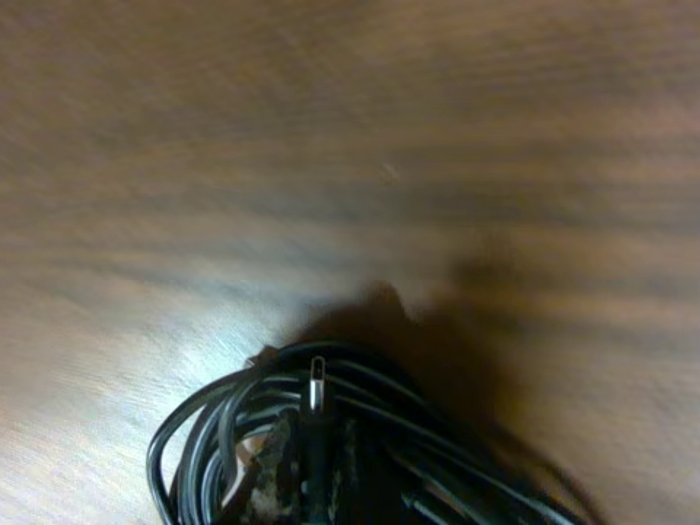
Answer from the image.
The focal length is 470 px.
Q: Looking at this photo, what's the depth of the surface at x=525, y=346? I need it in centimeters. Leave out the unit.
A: 8.9
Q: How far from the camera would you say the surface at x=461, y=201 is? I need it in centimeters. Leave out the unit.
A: 8.7
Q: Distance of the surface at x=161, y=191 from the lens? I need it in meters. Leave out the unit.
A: 0.121
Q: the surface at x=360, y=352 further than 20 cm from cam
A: No
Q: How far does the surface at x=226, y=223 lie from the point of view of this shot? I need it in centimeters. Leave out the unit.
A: 11.4
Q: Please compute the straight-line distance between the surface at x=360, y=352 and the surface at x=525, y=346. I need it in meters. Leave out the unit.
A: 0.034
